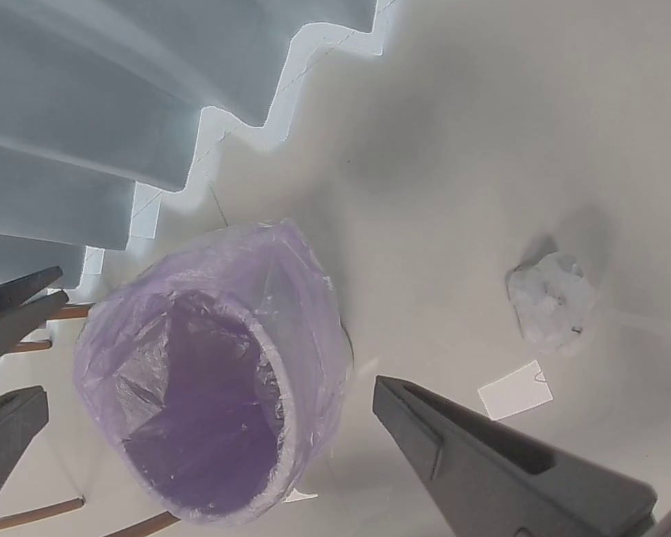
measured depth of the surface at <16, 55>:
9.1 inches
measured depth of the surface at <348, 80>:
19.7 inches
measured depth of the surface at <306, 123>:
20.5 inches
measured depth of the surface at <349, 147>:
19.7 inches
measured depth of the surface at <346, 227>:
19.8 inches
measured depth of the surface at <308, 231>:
20.5 inches
